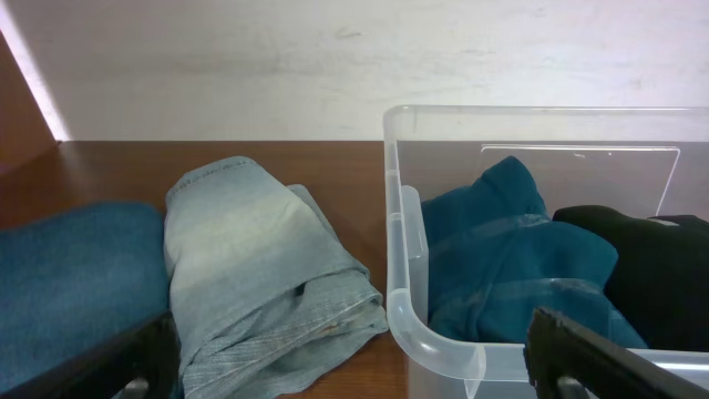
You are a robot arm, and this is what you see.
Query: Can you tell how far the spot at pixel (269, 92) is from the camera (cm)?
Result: 58.6 cm
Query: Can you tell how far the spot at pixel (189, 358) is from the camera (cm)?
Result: 22.4 cm
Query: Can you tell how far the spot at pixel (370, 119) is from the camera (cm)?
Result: 60.4 cm
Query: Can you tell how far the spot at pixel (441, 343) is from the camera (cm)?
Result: 14.4 cm
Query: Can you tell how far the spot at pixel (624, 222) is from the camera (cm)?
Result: 28.4 cm
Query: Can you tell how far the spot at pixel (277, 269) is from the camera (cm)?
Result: 27.8 cm
